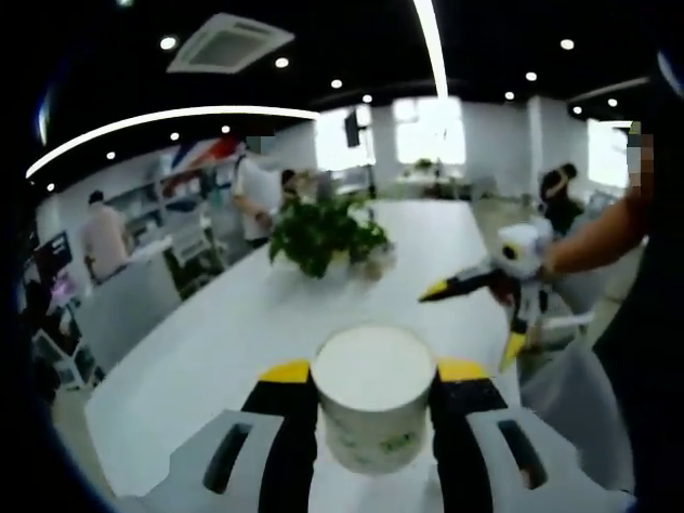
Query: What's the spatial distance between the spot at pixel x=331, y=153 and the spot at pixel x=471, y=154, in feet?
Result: 11.7
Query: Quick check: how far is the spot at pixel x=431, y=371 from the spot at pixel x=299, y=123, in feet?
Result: 23.0
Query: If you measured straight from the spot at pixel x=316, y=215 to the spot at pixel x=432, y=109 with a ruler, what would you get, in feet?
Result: 17.4
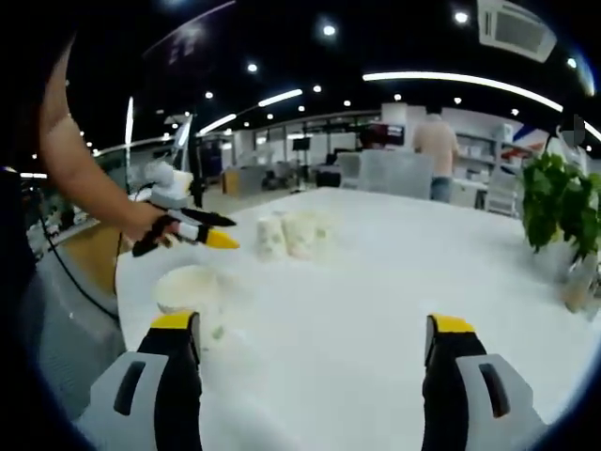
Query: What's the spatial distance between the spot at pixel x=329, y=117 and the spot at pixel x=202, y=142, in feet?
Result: 13.1
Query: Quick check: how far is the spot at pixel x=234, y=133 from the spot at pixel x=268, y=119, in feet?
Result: 3.7
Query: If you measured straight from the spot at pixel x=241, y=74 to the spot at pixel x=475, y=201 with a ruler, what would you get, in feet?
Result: 14.9
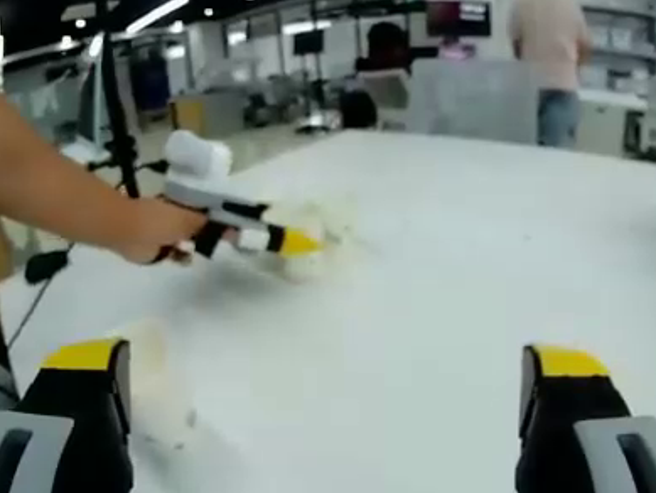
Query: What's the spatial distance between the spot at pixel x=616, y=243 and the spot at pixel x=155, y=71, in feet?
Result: 21.2
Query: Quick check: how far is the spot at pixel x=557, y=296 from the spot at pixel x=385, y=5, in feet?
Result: 19.6
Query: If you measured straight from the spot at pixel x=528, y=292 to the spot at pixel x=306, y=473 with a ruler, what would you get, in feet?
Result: 1.0
